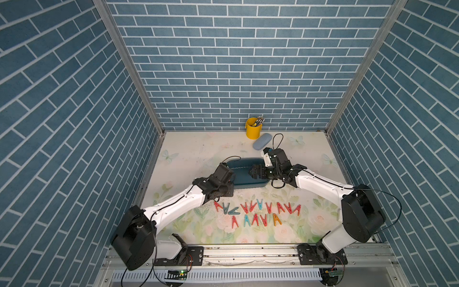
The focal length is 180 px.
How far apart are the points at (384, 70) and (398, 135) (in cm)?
31.2
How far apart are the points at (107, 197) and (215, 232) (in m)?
0.494
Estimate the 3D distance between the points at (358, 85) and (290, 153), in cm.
52.7
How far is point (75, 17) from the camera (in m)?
0.604
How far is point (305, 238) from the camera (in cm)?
80.2
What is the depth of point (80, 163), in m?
0.623
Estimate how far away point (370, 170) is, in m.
0.890
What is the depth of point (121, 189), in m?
0.850
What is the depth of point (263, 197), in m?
0.927
